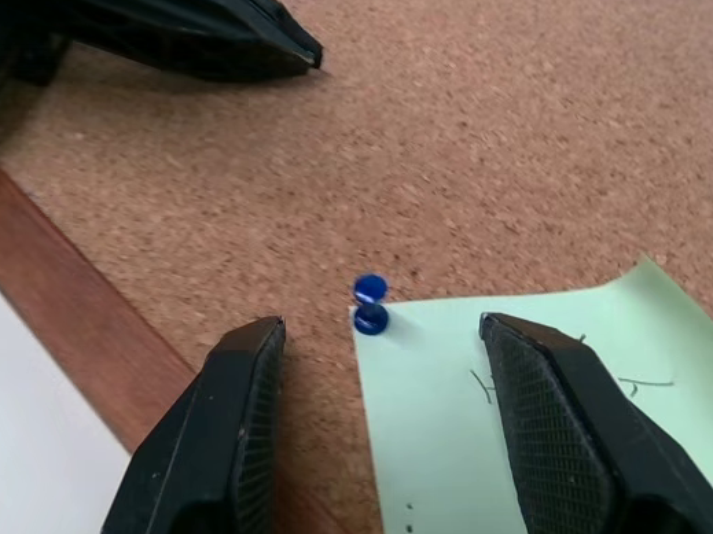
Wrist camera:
depth at the thin pale green square note near (438, 428) = 9.9 cm
sensor-to-small blue plastic-headed pushpin near (368, 304) distance = 10.4 cm
the large wood-framed corkboard near (474, 120) observed depth = 15.9 cm
